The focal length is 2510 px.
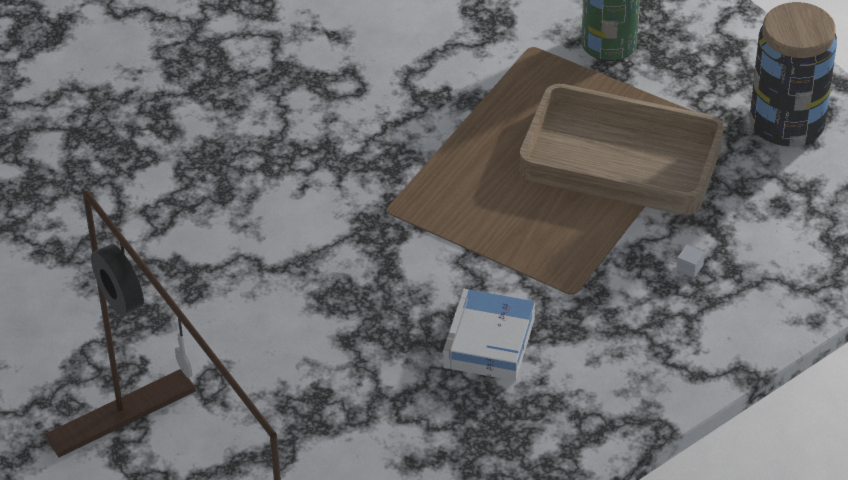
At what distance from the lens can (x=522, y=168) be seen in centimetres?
281.5

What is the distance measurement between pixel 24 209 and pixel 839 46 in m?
1.707

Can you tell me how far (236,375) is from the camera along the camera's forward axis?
8.635 ft

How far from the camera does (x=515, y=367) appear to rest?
260.5 cm

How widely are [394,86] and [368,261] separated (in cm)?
28.0

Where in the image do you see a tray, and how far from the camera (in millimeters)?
(622, 149), 2847 millimeters

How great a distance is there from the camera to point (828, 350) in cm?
266.7

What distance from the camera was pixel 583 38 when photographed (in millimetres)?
2956

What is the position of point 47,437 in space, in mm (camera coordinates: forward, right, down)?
(2565, -385, 202)

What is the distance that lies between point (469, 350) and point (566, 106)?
40.9 cm

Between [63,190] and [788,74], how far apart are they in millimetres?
819

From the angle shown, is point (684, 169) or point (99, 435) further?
point (684, 169)

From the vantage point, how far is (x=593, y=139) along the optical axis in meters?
2.859

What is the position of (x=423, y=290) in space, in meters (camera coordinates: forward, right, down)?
(2.711, -0.001, 0.055)

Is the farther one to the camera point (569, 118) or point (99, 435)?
point (569, 118)

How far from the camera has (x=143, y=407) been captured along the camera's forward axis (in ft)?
8.492

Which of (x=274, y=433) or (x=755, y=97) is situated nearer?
(x=274, y=433)

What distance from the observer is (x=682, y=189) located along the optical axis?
2803mm
